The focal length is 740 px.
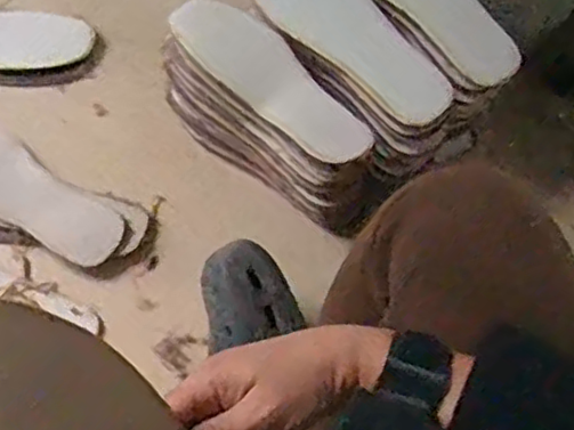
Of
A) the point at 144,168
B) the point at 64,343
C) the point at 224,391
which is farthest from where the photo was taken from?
the point at 144,168

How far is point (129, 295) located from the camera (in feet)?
2.418

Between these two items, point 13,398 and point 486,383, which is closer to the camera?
point 13,398

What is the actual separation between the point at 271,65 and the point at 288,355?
37.3 centimetres

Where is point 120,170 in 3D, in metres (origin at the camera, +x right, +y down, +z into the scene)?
(-0.181, -0.048, 0.803)

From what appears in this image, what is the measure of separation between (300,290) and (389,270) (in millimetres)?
252

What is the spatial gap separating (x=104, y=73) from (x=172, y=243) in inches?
8.97

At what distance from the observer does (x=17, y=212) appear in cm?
75.4

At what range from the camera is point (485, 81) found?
2.328 ft

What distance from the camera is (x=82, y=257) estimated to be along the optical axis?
2.421ft

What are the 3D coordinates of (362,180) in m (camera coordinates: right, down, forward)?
(0.067, -0.030, 0.656)

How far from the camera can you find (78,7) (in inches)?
35.15

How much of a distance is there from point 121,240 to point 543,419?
1.531ft

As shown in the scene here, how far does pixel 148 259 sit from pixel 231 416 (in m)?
0.373

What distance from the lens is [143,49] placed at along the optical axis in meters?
0.863

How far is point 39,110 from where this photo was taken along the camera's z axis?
0.825m

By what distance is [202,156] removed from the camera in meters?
0.805

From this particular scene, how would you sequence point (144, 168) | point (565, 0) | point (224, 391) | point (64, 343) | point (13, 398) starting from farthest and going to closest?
point (144, 168)
point (565, 0)
point (224, 391)
point (64, 343)
point (13, 398)

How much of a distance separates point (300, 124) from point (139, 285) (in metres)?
0.233

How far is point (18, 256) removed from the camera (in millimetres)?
749

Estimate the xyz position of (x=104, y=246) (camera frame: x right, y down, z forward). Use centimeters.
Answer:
(-18.4, 3.2, 74.1)

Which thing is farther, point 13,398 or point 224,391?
point 224,391

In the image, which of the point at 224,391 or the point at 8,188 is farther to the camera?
the point at 8,188
